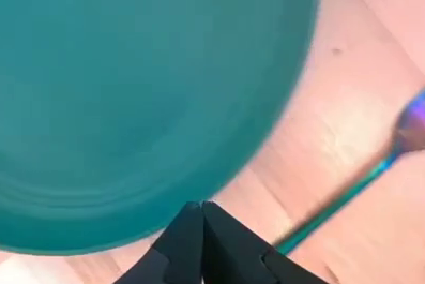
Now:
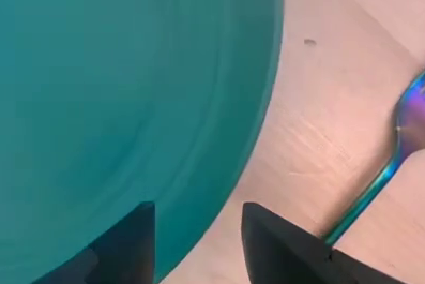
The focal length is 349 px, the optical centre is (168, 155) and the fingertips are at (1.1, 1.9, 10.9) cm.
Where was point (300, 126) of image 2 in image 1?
[316, 119]
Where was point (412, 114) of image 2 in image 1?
[412, 121]
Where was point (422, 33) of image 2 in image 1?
out of view
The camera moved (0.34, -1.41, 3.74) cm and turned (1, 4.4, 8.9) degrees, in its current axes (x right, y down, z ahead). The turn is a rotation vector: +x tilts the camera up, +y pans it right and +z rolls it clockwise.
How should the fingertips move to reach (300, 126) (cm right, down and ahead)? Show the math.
In image 1: (316, 119)
Lens distortion: small
Corrected for the turn = (316, 119) rotated by (-1, -4.4, -8.9) degrees = (279, 106)
Disparity in x = 279 - 300 = -21 px
Pixels from centre = 279 - 168 = 111 px
Depth = (focal length * move right - pixels from centre * move ahead) / disparity = (349 * 0.34 - 111 * 3.74) / (-21) = (118.66 - 415.14) / (-21) = -296.48 / (-21) = 14.1 cm
Right of the camera = (x - centre x) * depth / focal length = (300 - 168) * 14.1 / 349 = 5.3 cm
Down from the camera = (y - centre y) * depth / focal length = (126 - 155) * 14.1 / 349 = -1.2 cm
Offset = (right, down, depth) - fingertips = (5.3, -1.2, 14.1) - (1.1, 1.9, 10.9) = (4.2, -3.1, 3.2) cm
Between the fingers? no
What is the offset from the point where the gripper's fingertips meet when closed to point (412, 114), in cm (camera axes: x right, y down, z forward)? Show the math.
In image 1: (412, 121)
Lens distortion: small
Corrected for the turn = (412, 121) rotated by (-1, -4.4, -8.9) degrees = (366, 95)
Disparity in x = 366 - 412 = -46 px
Pixels from centre = 366 - 168 = 198 px
Depth = (focal length * move right - pixels from centre * move ahead) / disparity = (349 * 0.34 - 198 * 3.74) / (-46) = (118.66 - 740.52) / (-46) = -621.86 / (-46) = 13.5 cm
Right of the camera ~ 9.6 cm
Down from the camera ~ -1.6 cm
Offset = (right, down, depth) - fingertips = (9.6, -1.6, 13.5) - (1.1, 1.9, 10.9) = (8.5, -3.5, 2.6) cm
Between the fingers? no
